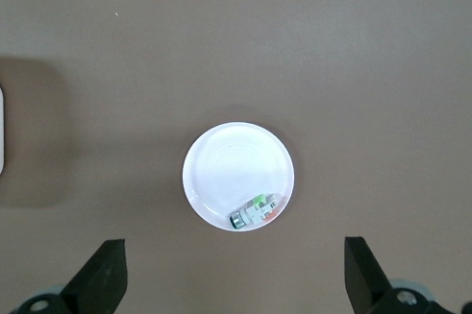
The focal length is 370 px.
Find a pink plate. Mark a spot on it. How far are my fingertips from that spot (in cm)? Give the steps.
Where the fingertips would meet: pixel (235, 245), depth ~ 16.4 cm
Pink plate: pixel (229, 157), depth ~ 63.0 cm
Forward = object depth - fingertip depth = 63.0 - 16.4 = 46.6 cm
Right of the fingertips ~ -4.1 cm
Down from the fingertips ~ 2.0 cm
Distance = sqrt(forward**2 + right**2 + down**2) = sqrt(46.6**2 + (-4.1)**2 + 2.0**2) = 46.8 cm
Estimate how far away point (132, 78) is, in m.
0.623
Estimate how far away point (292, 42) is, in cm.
61.4
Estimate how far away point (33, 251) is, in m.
0.652
